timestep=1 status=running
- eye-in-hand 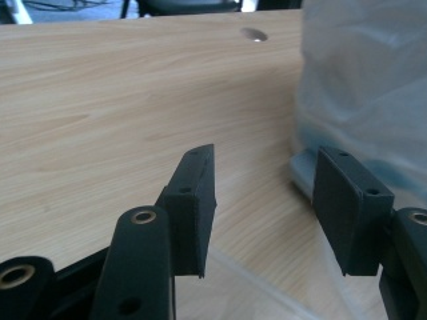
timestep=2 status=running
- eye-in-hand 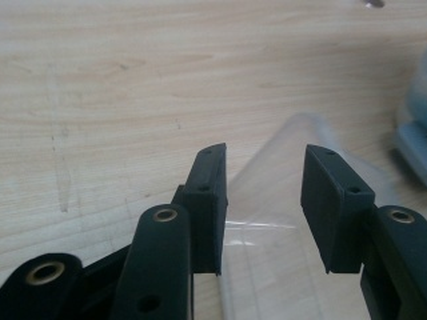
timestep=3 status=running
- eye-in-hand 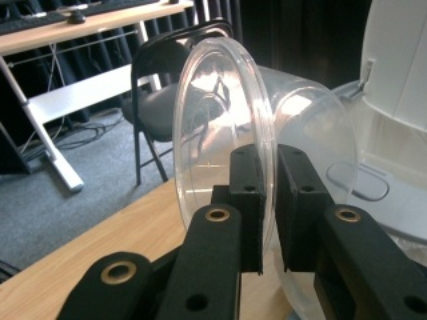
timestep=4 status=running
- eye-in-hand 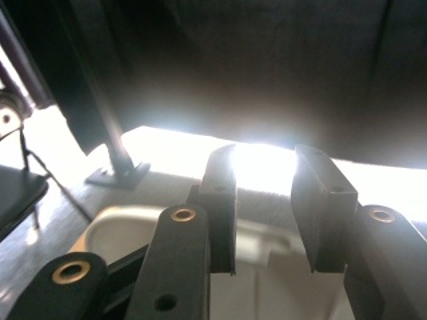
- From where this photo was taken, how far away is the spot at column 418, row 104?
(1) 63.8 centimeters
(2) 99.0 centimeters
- (2)
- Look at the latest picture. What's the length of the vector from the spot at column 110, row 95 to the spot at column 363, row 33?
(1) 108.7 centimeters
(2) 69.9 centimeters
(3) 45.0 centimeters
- (1)
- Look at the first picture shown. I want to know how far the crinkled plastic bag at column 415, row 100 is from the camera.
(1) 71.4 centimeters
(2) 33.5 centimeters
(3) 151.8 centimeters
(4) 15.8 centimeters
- (4)
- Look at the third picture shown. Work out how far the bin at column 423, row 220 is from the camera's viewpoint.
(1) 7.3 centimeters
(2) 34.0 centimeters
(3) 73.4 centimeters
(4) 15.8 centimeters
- (4)
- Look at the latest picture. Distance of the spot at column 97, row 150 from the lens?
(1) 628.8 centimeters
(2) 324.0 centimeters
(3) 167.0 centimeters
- (3)
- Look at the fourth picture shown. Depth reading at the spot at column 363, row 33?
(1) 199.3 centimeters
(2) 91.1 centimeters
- (2)
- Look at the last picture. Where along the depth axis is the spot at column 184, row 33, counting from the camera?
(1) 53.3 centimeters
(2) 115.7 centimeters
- (2)
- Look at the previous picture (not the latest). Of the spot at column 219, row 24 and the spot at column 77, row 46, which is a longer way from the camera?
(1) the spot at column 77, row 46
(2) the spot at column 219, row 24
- (1)
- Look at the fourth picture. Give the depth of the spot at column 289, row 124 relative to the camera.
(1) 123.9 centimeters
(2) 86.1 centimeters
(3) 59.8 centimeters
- (1)
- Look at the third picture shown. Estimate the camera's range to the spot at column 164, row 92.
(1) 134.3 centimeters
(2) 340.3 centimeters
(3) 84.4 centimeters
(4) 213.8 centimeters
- (1)
